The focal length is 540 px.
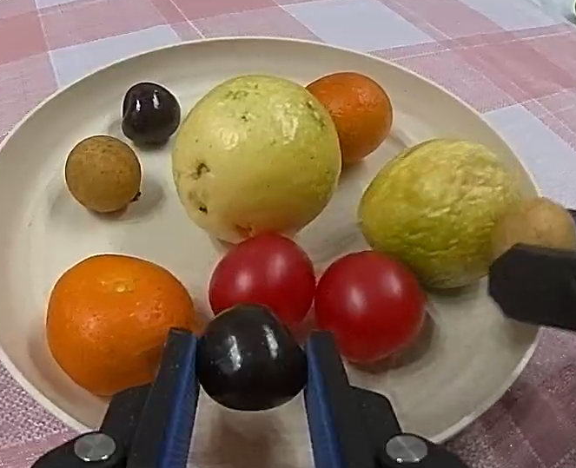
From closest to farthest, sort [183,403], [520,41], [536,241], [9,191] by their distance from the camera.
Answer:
[183,403] → [536,241] → [9,191] → [520,41]

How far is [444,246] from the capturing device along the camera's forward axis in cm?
14.7

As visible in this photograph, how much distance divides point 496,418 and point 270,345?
0.271 ft

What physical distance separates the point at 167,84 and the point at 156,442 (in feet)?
0.59

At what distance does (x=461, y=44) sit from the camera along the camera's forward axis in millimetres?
314

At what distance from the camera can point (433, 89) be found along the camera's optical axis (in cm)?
22.0

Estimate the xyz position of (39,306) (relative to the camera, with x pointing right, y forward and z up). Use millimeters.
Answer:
(-77, 154, -24)

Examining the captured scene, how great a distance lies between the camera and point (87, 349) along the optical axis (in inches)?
4.73

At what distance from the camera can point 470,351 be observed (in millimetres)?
155

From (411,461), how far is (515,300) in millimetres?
58

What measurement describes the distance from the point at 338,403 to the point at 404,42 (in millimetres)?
264

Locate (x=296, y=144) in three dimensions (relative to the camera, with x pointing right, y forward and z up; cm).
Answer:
(0.3, 14.9, 2.5)

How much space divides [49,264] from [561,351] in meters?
0.18

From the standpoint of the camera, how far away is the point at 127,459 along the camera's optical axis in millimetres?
80

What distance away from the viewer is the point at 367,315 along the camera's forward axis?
0.14 m

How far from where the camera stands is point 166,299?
132mm

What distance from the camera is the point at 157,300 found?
0.13 metres

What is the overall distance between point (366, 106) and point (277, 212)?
0.223 feet

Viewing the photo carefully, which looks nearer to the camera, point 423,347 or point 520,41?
point 423,347

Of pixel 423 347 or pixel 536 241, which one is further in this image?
pixel 423 347

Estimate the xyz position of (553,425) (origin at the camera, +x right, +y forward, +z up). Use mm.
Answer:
(84, 146, -61)

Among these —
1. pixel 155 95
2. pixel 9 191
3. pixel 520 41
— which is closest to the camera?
pixel 9 191

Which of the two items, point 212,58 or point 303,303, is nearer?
point 303,303
